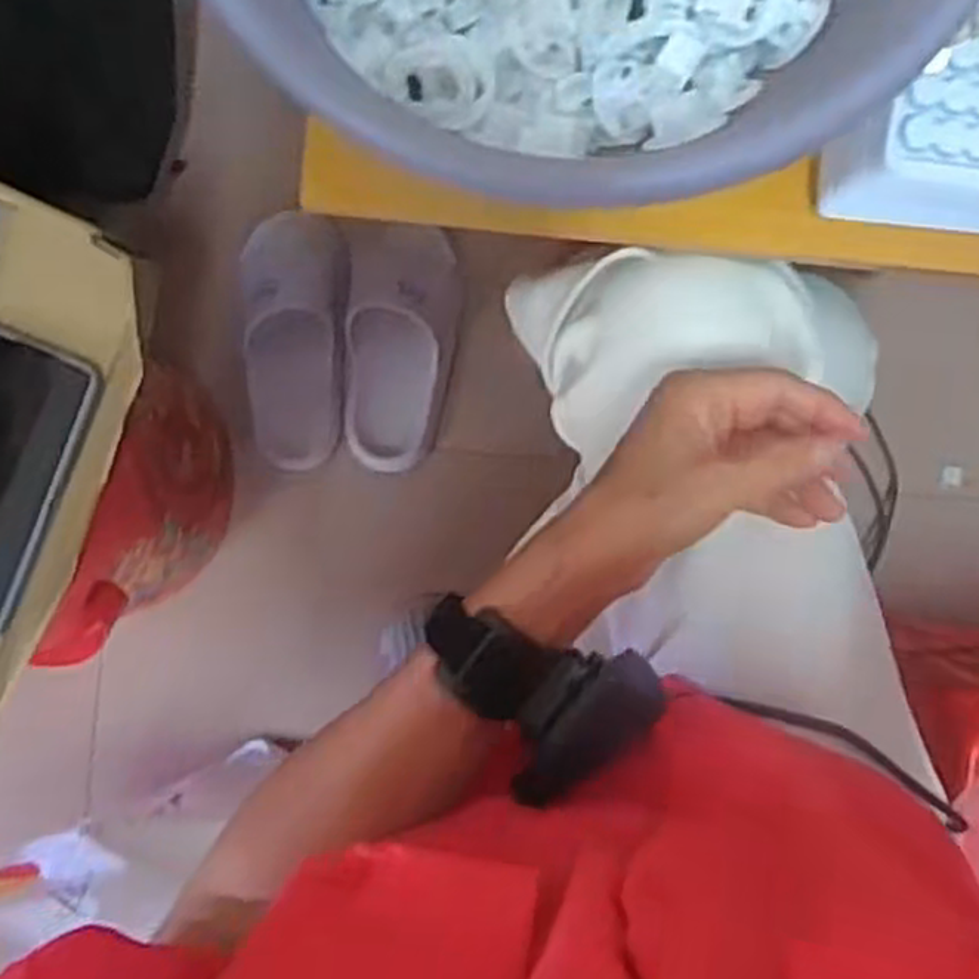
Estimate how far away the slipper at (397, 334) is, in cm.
90.8
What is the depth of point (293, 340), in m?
0.871
